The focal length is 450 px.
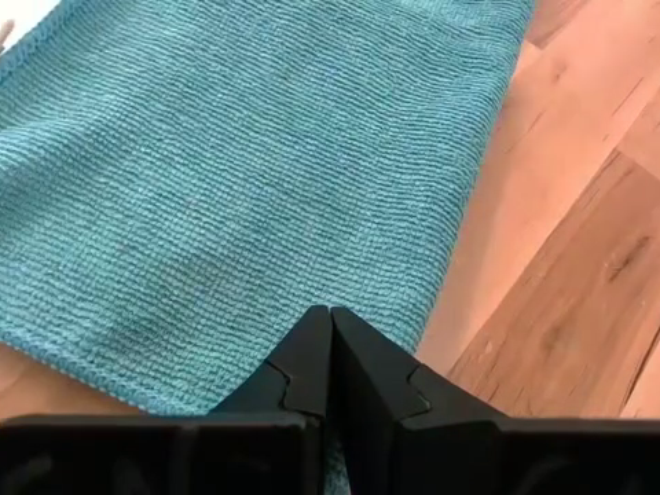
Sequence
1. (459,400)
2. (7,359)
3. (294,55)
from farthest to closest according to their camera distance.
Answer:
(294,55) > (7,359) > (459,400)

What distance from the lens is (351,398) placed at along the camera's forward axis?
8.1 centimetres

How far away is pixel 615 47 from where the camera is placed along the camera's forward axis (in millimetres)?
196

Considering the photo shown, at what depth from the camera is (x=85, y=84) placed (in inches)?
5.06

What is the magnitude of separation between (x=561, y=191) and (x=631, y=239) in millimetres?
28

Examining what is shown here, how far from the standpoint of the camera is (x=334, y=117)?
0.473 ft

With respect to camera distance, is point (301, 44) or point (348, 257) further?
point (301, 44)

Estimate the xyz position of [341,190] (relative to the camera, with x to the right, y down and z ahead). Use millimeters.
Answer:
(3, -17, 136)

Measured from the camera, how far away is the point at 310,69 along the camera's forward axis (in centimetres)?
14.8

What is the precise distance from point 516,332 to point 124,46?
0.149 meters

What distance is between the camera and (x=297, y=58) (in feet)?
0.486

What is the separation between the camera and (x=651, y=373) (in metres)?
0.139

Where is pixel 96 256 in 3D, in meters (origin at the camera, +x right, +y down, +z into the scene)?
(-0.061, 0.002, 0.112)

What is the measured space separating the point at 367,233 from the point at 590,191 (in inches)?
3.43

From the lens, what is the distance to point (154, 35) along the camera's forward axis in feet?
0.457

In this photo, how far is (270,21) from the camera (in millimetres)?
149

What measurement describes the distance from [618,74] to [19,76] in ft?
0.718

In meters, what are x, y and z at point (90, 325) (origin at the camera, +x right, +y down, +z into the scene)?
(-0.059, 0.019, 0.105)

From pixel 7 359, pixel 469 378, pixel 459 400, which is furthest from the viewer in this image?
pixel 469 378

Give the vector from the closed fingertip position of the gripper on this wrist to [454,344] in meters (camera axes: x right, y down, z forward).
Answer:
(0.034, 0.008, 0.020)

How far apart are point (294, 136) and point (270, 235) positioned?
0.034 meters

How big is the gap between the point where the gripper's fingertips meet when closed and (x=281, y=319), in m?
0.016

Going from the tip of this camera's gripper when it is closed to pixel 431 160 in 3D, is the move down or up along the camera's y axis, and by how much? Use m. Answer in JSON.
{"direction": "up", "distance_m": 0.047}

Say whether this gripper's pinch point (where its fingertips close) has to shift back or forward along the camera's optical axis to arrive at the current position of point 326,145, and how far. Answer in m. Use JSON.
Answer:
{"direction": "forward", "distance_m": 0.030}

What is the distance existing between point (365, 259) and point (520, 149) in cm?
7.8

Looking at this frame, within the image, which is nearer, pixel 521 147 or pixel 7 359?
pixel 7 359

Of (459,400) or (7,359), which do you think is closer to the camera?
(459,400)
